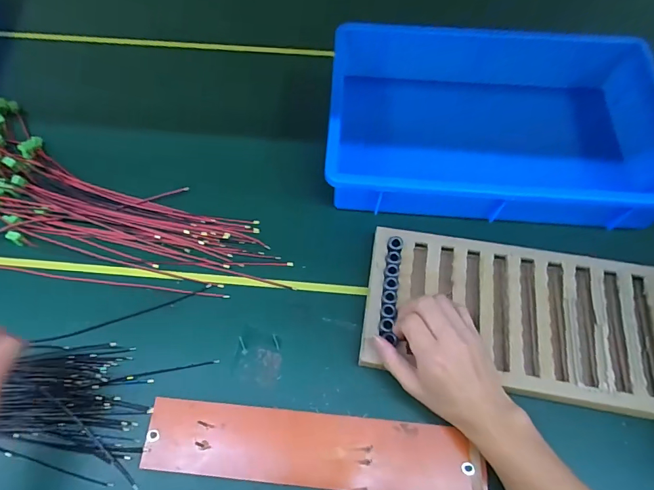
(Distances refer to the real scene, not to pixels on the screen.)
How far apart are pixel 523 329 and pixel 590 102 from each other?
14.74 inches

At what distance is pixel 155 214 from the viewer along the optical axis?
0.543 m

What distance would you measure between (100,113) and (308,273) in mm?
455

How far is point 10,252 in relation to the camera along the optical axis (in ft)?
1.650

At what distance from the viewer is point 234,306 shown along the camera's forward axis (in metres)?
0.493

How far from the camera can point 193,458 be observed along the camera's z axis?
0.394 m

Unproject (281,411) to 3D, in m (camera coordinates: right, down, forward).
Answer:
(-0.049, 0.177, 0.421)

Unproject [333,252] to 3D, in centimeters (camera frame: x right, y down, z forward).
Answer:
(0.6, 1.2, 52.8)

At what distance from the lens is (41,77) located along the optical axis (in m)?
0.677

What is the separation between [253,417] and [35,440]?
22.8 centimetres

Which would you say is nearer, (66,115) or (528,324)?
(528,324)

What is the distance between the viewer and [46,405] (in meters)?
0.413

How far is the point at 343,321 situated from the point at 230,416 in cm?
16.3

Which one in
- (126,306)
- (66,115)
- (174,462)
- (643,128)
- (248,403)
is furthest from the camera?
(66,115)

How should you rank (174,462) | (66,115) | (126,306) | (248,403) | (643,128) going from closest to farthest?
(174,462), (248,403), (126,306), (643,128), (66,115)

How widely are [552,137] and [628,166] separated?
11.2 cm

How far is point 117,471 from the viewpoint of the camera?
0.389 m

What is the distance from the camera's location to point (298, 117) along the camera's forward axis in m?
0.659

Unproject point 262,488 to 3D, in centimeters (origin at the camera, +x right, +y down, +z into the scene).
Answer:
(-6.5, 24.3, 38.8)

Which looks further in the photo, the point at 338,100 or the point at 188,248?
the point at 338,100

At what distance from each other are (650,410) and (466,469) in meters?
0.200

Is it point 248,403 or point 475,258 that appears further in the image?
point 475,258

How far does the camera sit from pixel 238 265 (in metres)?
0.519
